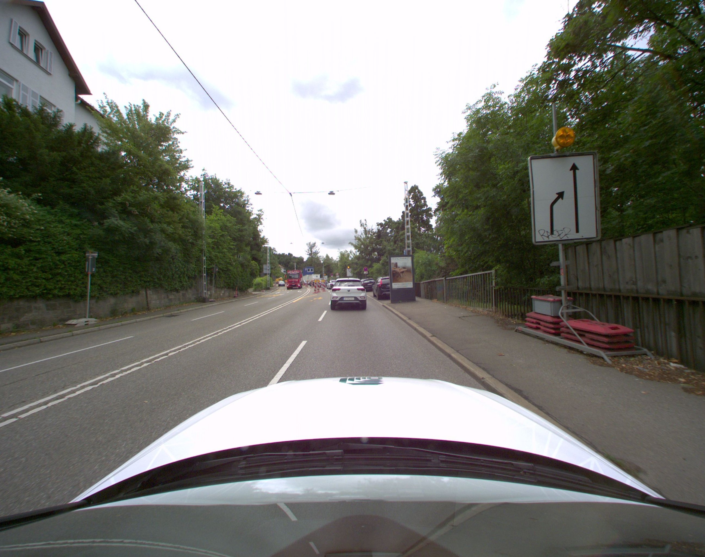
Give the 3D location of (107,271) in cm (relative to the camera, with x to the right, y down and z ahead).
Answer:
(-1156, -23, 1221)

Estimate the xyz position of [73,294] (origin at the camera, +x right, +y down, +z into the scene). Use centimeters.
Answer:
(-1153, 72, 1071)

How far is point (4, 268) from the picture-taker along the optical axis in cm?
844

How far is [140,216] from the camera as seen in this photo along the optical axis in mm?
14187

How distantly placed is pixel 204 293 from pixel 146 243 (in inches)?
309

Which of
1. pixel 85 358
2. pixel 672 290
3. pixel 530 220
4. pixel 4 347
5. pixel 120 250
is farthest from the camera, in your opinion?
pixel 120 250

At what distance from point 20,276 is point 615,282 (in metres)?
16.4

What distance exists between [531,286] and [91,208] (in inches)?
704

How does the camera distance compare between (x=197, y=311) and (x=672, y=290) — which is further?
(x=197, y=311)

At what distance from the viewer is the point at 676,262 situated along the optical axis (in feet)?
12.2

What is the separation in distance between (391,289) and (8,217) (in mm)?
14682

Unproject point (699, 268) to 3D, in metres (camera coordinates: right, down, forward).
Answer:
(4.49, -0.11, 3.46)

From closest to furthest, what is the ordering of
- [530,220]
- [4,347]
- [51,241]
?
[530,220] → [4,347] → [51,241]

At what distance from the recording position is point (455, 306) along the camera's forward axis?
1093 cm

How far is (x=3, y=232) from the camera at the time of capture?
27.2 feet

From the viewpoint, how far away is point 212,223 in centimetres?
2376

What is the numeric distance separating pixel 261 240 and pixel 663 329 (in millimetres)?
67481

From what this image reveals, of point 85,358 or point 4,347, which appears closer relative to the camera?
point 85,358

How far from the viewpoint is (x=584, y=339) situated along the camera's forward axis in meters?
4.43

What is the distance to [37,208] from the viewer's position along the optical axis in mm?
9697

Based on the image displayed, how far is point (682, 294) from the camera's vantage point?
3655 millimetres

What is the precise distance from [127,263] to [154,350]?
9940 mm

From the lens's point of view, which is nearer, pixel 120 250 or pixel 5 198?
pixel 5 198
